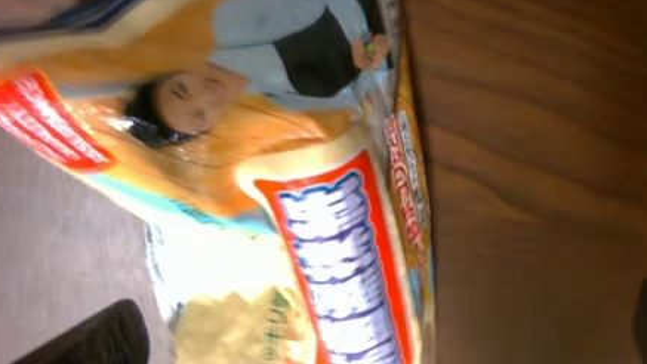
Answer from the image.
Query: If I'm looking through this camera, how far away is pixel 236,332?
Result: 7.5 inches
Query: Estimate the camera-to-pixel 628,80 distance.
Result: 7.8 inches
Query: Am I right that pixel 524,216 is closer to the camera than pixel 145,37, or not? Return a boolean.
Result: False
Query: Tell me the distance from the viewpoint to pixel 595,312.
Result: 9.8 inches
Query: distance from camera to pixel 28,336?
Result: 8.0 inches
